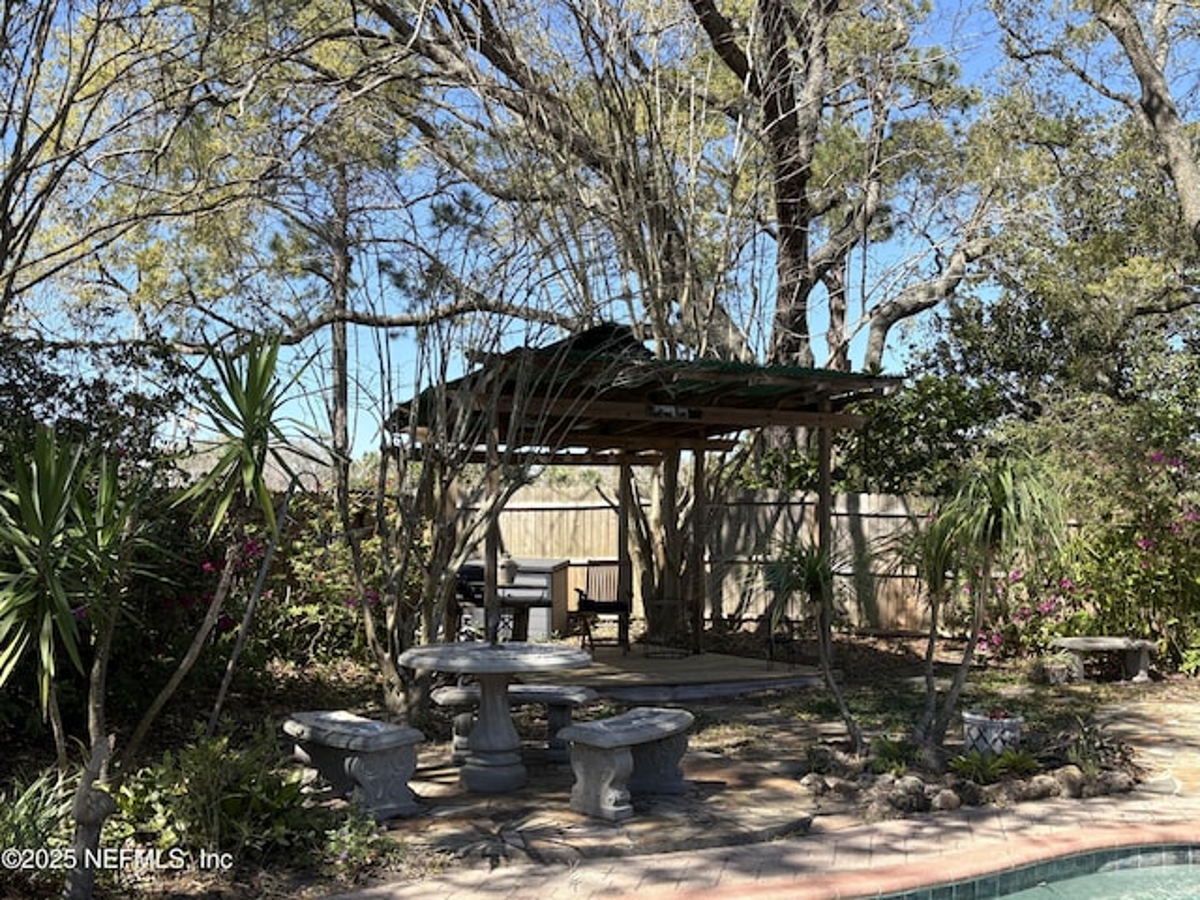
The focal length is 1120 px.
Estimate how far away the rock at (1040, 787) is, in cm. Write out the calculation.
Edge pixels: (1014, 793), (1060, 785)
True size ≈ 25.4 cm
Apparent size = sqrt((1060 - 1014)^2 + (793 - 785)^2) = 47 px
Depth = focal length * true size / apparent size = 1120 * 25.4 / 47 = 605.3 cm
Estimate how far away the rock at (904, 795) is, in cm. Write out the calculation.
Edge pixels: (877, 796), (930, 796)
True size ≈ 27.8 cm
Apparent size = 930 - 877 = 53 px
Depth = focal length * true size / apparent size = 1120 * 27.8 / 53 = 587.5 cm
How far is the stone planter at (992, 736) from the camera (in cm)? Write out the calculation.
Edge pixels: (962, 731), (1022, 736)
True size ≈ 35.4 cm
Apparent size = sqrt((1022 - 962)^2 + (736 - 731)^2) = 60 px
Depth = focal length * true size / apparent size = 1120 * 35.4 / 60 = 660.8 cm
